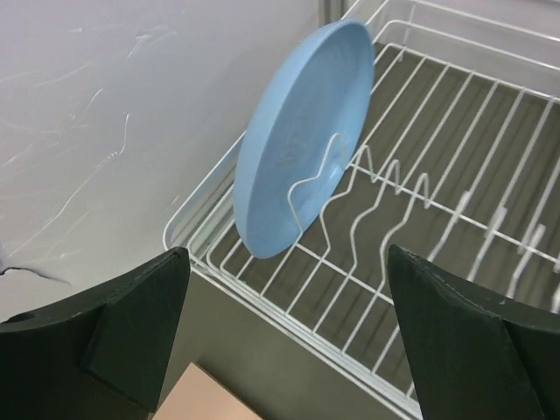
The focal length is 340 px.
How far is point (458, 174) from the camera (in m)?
0.37
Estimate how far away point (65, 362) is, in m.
0.07
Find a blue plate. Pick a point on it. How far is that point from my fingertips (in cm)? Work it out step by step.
Where the fingertips would meet: pixel (286, 254), depth ≈ 14.9 cm
Blue plate: pixel (316, 98), depth ≈ 26.9 cm
Ahead = object depth − fingertip depth = 26.9 − 14.9 = 12.0 cm
Right of the fingertips ≈ 2.4 cm
Down from the fingertips ≈ -10.7 cm
Distance = √(ahead² + right² + down²) = √(12.0² + 2.4² + (-10.7)²) = 16.3 cm
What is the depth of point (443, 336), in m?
0.10
